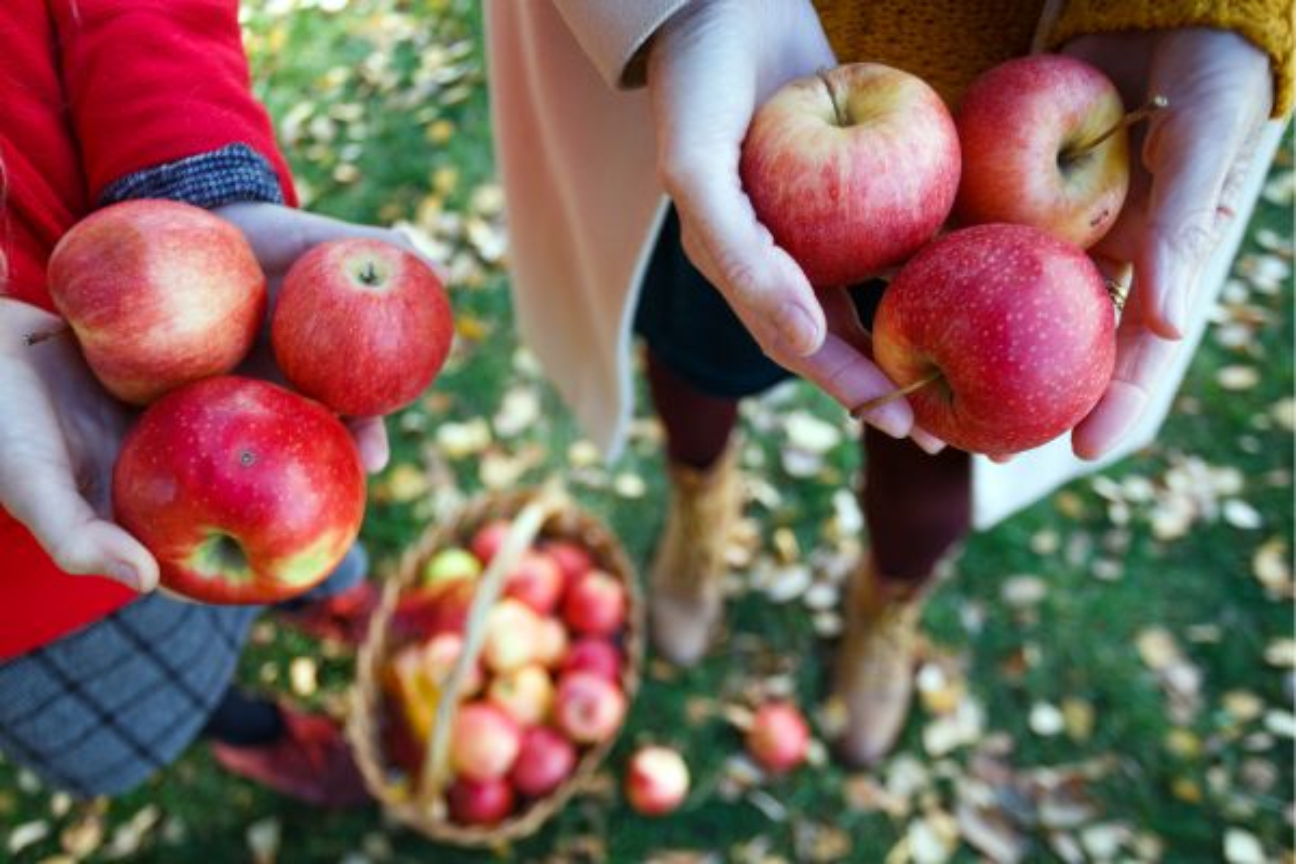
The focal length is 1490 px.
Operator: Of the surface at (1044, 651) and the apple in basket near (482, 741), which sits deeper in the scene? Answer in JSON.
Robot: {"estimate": "surface at (1044, 651)"}
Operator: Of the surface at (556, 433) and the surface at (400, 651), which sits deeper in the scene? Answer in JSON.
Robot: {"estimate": "surface at (556, 433)"}
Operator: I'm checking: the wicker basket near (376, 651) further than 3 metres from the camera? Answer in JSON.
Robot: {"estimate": false}
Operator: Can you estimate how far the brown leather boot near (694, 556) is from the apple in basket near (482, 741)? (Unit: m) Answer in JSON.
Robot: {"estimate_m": 0.32}
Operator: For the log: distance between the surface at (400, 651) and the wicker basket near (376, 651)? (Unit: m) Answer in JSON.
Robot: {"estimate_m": 0.04}
